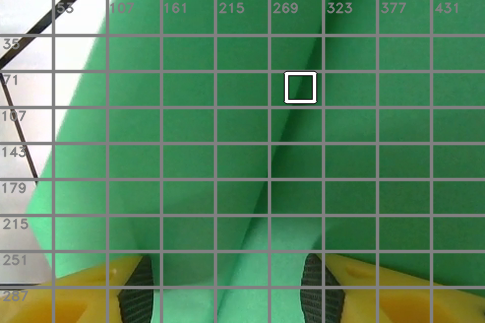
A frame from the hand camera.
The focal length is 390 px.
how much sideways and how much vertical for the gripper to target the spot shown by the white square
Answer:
right 1.5 centimetres, up 4.4 centimetres
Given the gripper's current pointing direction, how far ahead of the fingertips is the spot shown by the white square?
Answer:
1.0 centimetres
